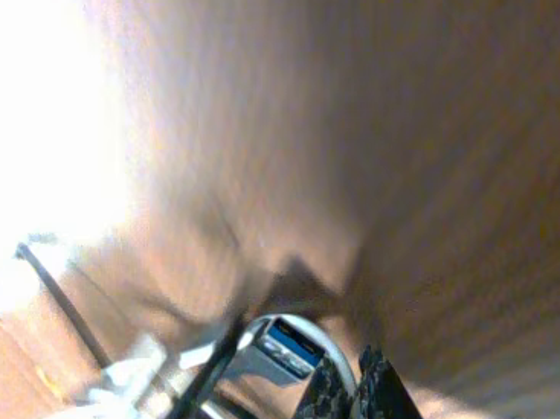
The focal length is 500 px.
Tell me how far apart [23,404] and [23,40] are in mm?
882

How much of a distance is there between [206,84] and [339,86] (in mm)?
29

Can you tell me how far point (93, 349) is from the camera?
33.7 centimetres

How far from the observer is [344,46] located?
0.060m

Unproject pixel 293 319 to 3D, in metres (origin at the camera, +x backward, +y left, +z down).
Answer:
(-0.109, -0.003, 0.024)

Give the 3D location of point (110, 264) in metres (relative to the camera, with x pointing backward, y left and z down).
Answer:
(-0.192, 0.062, 0.021)

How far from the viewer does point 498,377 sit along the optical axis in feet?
0.230

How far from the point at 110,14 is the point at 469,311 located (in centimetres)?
8.1

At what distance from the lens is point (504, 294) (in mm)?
61

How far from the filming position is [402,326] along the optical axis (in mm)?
81

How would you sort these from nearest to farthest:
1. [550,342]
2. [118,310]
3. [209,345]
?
[550,342] → [209,345] → [118,310]

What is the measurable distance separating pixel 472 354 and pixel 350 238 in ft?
0.085

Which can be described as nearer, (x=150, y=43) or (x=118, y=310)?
(x=150, y=43)

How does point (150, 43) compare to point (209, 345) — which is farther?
point (209, 345)

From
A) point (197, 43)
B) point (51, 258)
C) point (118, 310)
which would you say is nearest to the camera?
point (197, 43)

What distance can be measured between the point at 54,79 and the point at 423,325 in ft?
0.357

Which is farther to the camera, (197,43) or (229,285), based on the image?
(229,285)

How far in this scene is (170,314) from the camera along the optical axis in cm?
17.3

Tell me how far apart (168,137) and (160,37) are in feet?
0.075

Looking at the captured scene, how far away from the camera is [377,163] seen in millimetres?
66

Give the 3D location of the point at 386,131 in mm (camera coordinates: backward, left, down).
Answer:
(-62, -14, -10)

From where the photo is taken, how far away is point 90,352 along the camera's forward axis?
353mm

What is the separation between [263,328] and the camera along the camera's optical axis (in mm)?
122
